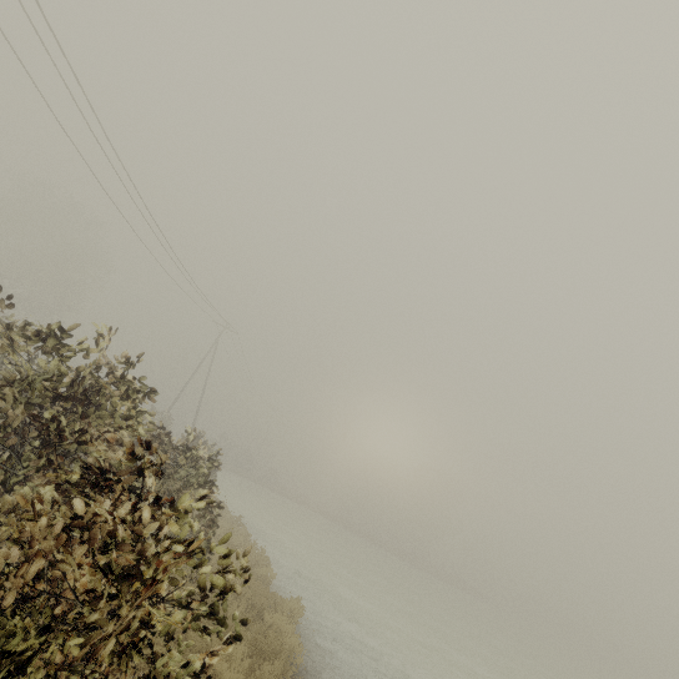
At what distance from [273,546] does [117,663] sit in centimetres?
1837

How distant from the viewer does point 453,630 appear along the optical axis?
2571cm

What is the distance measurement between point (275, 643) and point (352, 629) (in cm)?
756

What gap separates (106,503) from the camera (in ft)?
8.01

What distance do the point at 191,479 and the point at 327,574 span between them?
51.0 ft

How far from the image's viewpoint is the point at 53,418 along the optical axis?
434 centimetres

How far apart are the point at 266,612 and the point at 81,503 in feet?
29.7

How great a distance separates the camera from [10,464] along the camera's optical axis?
5.42m

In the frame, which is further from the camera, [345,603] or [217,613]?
[345,603]

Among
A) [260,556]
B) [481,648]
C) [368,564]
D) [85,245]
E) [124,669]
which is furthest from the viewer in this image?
[85,245]

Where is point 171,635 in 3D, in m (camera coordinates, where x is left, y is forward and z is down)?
(1.12, 2.70, 1.96)

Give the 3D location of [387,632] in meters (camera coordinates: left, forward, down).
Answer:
(-1.79, 16.18, 11.26)

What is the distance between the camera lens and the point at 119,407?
20.0 feet

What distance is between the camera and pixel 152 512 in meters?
3.04

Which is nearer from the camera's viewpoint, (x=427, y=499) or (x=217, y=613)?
(x=217, y=613)

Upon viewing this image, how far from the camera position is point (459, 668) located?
55.8 feet

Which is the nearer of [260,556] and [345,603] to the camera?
[260,556]

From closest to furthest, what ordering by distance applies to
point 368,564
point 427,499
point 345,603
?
point 345,603 → point 368,564 → point 427,499
